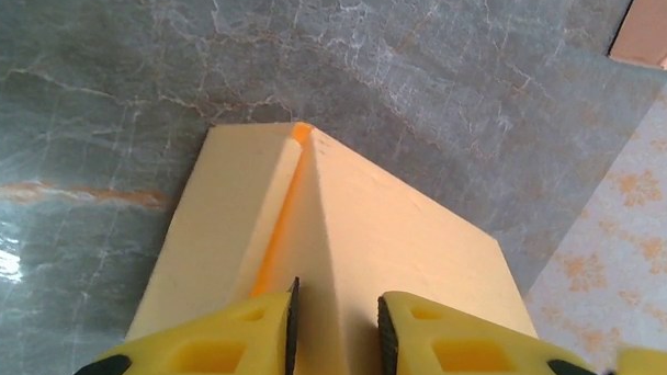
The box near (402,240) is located 4.0 cm from the end effector's fingertips.
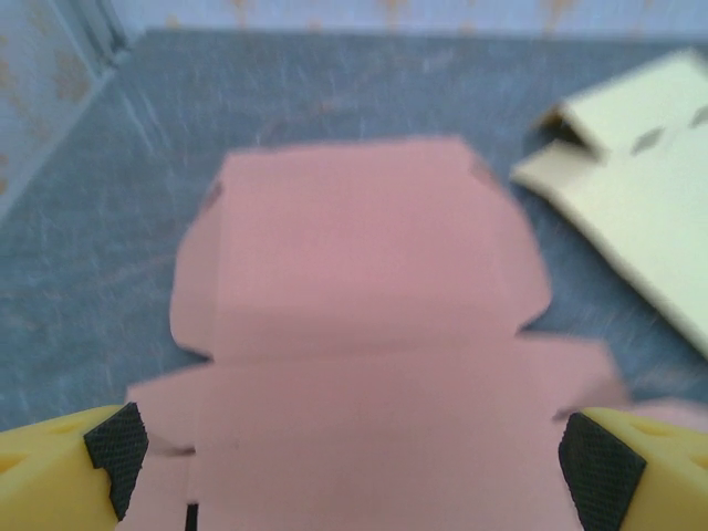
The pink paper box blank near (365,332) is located 12.0 cm from the end effector's fingertips.
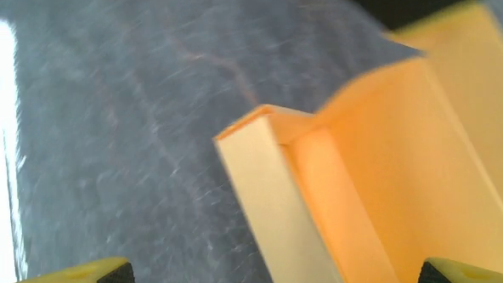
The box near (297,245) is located 8.3 cm from the end effector's fingertips.
